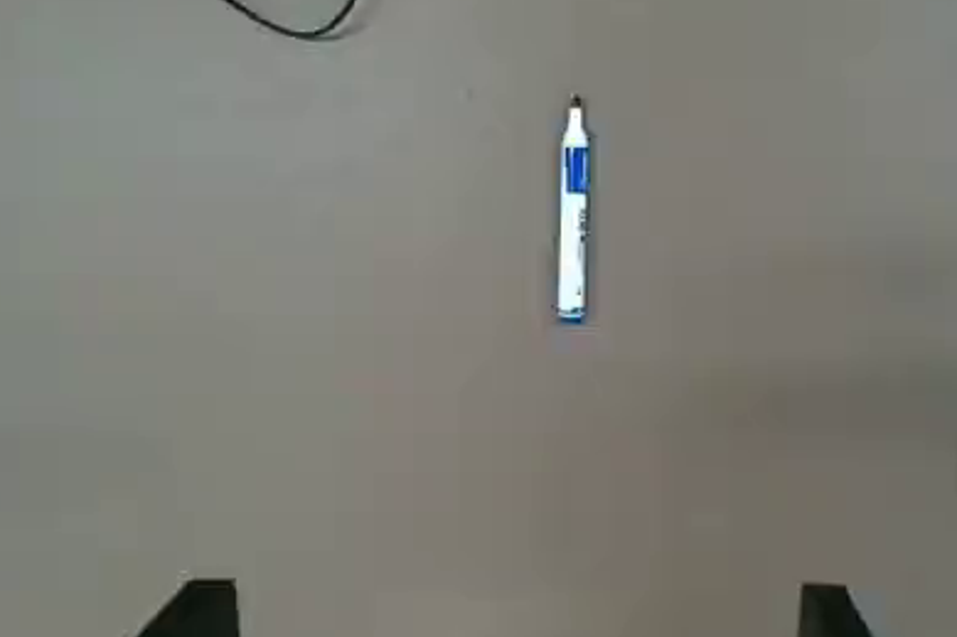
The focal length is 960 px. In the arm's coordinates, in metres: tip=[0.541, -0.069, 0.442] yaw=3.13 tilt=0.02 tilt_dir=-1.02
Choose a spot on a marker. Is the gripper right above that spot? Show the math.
Marker: at (574, 146)
Where the gripper would land: (582, 295)
Offset right in the image ≈ -0.005 m
Offset up in the image ≈ 0.091 m
Image right, in the arm's axes = (cos(yaw), sin(yaw)) = (cos(3.13), sin(3.13)) = (-1.000, 0.012)
Image up, in the arm's axes = (-sin(yaw), cos(yaw)) = (-0.012, -1.000)
Move = offset right * image right + offset up * image up = -0.005 * (-1.000, 0.012) + 0.091 * (-0.012, -1.000) = (0.004, -0.091) m
New position = tip + move = (0.541, -0.069) + (0.004, -0.091) = (0.545, -0.160) m
Distance to move = sqrt(0.004^2 + (-0.091)^2) = 0.091 m
Lined up (within 0.02 m)? 0.091 >= 0.02, so no
